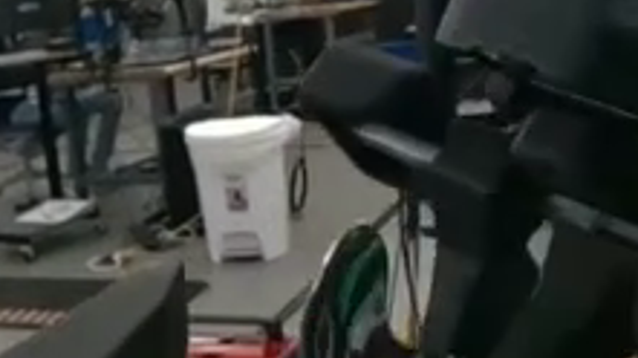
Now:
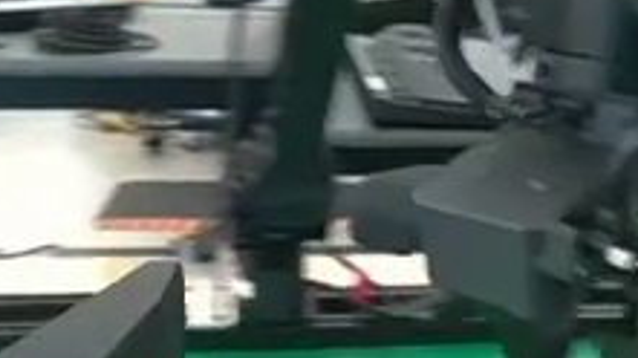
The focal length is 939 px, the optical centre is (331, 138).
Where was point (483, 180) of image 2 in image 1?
moved
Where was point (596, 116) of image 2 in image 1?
moved
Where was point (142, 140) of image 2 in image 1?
hidden
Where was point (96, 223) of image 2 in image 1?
hidden
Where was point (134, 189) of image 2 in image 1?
hidden
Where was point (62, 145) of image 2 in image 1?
hidden
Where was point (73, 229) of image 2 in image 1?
hidden
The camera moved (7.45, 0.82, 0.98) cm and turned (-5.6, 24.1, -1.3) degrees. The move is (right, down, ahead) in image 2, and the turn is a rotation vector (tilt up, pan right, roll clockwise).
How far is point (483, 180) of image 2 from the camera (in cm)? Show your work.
In image 1: it moved, so can't triangulate
Depth ~ 28.9 cm
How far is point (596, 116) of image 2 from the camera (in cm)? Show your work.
In image 1: it moved, so can't triangulate
Depth ~ 30.2 cm
